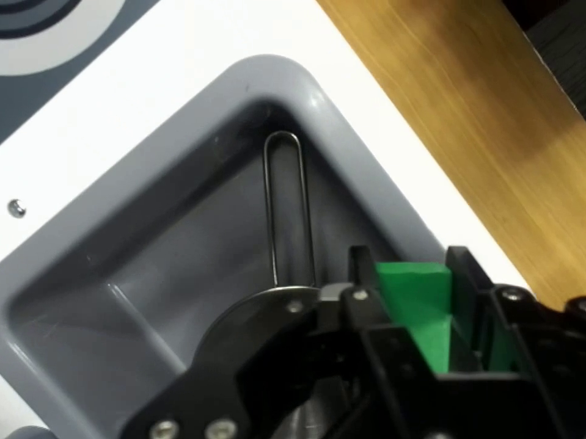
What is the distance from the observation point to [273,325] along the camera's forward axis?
0.112m

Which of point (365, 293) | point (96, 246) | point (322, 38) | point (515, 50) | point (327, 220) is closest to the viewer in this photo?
point (365, 293)

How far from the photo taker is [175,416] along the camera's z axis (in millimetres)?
85

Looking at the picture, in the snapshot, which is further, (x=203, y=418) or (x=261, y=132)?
(x=261, y=132)

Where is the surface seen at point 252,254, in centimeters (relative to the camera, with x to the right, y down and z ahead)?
(-2.3, 2.0, 26.0)

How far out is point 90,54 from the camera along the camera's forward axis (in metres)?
0.187

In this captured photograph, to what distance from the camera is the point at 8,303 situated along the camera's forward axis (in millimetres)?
205

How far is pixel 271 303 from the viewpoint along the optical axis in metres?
0.124

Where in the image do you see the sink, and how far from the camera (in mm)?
(209,238), 262 mm

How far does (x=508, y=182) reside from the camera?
0.664 meters

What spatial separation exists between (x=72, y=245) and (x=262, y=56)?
113 millimetres

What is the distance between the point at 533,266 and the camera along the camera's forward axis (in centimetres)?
67.5

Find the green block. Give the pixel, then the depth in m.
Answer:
[417, 298], 0.154 m

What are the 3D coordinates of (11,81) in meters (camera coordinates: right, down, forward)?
(-0.114, -0.056, 0.193)

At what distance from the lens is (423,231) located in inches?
6.87

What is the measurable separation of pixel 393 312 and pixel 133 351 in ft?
0.543

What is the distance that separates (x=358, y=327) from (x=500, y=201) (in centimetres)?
64.3

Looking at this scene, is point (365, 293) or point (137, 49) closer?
point (365, 293)

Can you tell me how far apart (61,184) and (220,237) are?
8.9 centimetres

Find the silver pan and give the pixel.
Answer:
(240,314)
